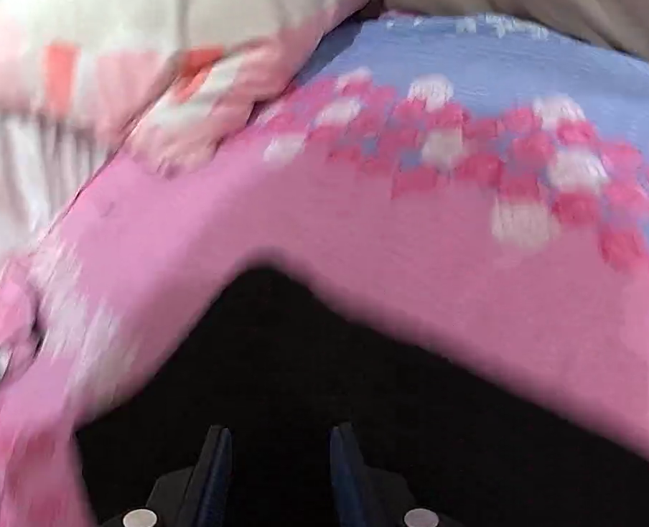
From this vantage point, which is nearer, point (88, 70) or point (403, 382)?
point (403, 382)

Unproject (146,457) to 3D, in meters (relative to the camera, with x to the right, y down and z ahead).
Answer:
(-0.078, 0.085, 0.170)

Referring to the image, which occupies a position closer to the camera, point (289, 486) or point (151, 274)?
point (289, 486)

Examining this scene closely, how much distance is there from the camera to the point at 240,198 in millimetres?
273

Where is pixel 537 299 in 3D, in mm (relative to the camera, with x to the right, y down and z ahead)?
(94, 13, 179)

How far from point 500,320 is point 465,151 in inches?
4.67

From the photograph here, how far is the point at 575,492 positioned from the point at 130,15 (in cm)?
44.0

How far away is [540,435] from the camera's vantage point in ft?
0.465

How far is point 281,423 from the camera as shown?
6.66 inches

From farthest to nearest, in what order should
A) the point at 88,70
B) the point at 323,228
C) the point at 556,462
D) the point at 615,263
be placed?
the point at 88,70, the point at 323,228, the point at 615,263, the point at 556,462

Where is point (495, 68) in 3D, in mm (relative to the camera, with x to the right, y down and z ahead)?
(137, -157, 309)

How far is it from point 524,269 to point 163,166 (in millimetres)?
271

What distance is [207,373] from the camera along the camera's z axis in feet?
0.635

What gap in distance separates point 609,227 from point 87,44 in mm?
417

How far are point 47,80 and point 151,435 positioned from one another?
0.355 metres

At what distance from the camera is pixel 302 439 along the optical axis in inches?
6.41

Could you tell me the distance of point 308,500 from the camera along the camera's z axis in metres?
0.145

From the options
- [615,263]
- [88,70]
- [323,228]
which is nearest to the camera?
[615,263]

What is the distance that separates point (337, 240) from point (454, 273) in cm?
6.3

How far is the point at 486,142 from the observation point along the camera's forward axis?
0.253 metres

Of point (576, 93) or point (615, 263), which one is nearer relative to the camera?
point (615, 263)

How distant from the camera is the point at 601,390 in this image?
0.146 meters

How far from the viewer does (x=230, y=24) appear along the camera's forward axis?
340mm
